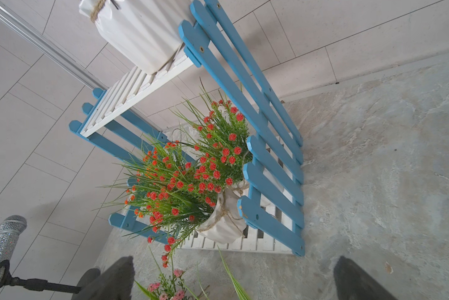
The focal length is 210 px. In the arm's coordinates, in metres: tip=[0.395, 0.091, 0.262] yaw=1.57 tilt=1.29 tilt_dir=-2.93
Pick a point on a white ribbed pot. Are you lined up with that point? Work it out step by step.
White ribbed pot: pixel (138, 28)
Going straight down, the gripper lands: below the picture
Gap right in the picture ~ -0.057 m
Gap up in the picture ~ 0.185 m
Picture right, in the arm's axes = (cos(yaw), sin(yaw)) = (cos(1.57), sin(1.57)) = (0.001, 1.000)
Picture up, in the arm's axes = (-sin(yaw), cos(yaw)) = (-1.000, 0.001)
Move = gap right * picture right + gap up * picture up = -0.057 * (0.001, 1.000) + 0.185 * (-1.000, 0.001) = (-0.185, -0.057) m
Target = tip + move = (0.395, 0.091) + (-0.185, -0.057) = (0.210, 0.034) m
Length of the move = sqrt((-0.185)**2 + (-0.057)**2) = 0.194 m
Lined up (within 0.02 m)? 0.194 >= 0.02, so no
